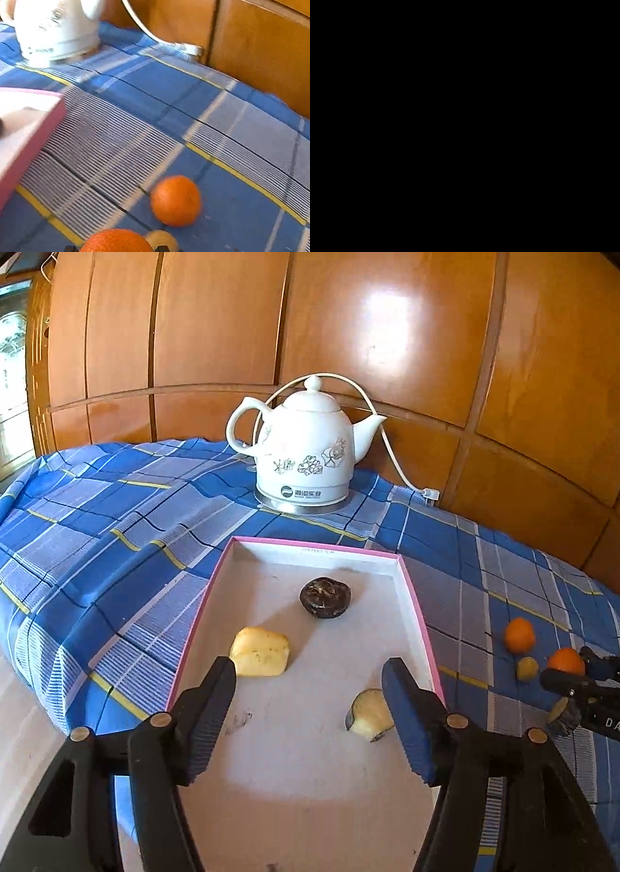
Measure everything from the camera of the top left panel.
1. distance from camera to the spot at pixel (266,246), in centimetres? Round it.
~18 centimetres
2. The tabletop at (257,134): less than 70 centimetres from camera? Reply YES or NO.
YES
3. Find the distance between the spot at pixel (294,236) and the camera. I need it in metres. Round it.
~0.19 metres
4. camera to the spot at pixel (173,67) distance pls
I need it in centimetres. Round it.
~40 centimetres
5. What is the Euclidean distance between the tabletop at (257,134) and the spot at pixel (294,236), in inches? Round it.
~6 inches
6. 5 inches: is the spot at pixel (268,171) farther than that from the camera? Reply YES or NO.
YES
